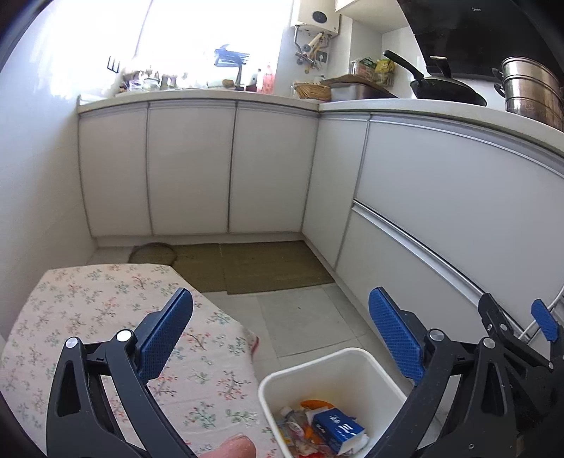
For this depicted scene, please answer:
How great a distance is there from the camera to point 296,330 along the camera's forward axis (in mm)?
700

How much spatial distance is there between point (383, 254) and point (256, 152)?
697 mm

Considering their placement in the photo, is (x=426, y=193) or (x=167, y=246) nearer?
(x=426, y=193)

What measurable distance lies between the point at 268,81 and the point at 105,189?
48.91 inches

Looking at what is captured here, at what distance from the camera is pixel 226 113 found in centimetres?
83.3

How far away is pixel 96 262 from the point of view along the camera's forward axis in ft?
2.65

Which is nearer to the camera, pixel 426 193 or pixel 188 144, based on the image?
pixel 426 193

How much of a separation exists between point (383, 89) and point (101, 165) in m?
1.29

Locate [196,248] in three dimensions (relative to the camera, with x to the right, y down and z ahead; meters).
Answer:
(-0.443, 0.097, 1.073)

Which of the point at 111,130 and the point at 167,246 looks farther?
the point at 167,246

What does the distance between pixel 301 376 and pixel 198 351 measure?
7.30 inches

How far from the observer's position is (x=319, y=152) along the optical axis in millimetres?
989

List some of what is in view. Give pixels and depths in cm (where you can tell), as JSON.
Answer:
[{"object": "dark blue printed carton", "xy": [336, 428]}, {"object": "floral-clothed bench", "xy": [88, 317]}, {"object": "white plastic bin", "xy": [352, 366], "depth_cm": 35.5}]

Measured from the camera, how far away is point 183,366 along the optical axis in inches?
11.15

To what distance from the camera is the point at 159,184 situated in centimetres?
87.2

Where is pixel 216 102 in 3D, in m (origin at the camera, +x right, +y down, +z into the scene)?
(-0.283, -0.554, 0.796)

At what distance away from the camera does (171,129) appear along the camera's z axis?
2.572 feet

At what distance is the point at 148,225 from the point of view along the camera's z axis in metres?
0.94
